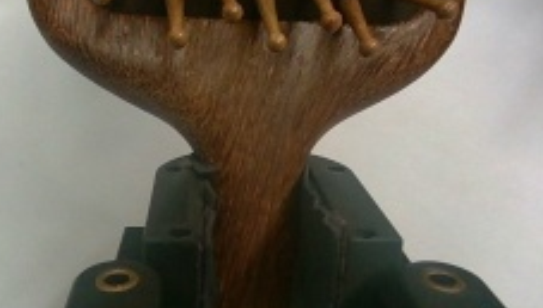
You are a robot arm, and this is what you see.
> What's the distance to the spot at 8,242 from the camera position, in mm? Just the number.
179
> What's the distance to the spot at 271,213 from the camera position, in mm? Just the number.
89
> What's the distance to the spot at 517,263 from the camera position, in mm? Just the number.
210
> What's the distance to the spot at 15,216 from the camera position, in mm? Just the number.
185
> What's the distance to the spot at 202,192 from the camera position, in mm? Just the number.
83
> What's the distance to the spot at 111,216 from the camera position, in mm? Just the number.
192
